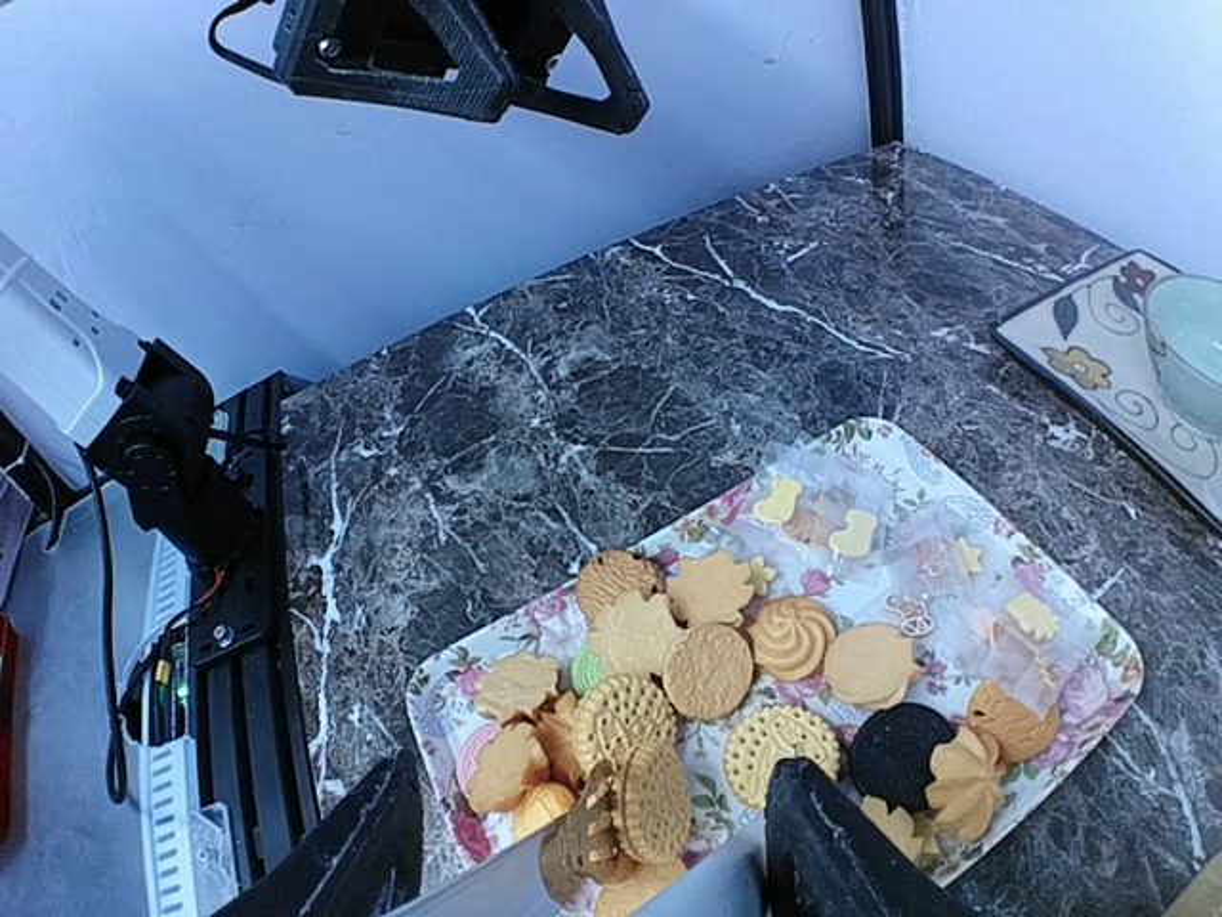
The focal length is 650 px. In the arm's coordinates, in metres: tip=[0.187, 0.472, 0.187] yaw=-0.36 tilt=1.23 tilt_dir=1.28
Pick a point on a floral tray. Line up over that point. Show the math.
Floral tray: at (1100, 688)
Where the gripper would land: (693, 899)
Offset right in the picture ~ 0.192 m
Offset up in the picture ~ 0.051 m
Picture right, in the arm's axes = (cos(yaw), sin(yaw)) = (cos(-0.36), sin(-0.36)) = (0.936, -0.352)
Picture up, in the arm's axes = (-sin(yaw), cos(yaw)) = (0.352, 0.936)
Move = offset right * picture right + offset up * picture up = 0.192 * (0.936, -0.352) + 0.051 * (0.352, 0.936) = (0.198, -0.020) m
New position = tip + move = (0.187, 0.472) + (0.198, -0.020) = (0.385, 0.452) m
Distance to move = sqrt(0.198**2 + (-0.020)**2) = 0.199 m
Already lined up (within 0.02 m)? 0.199 >= 0.02, so no
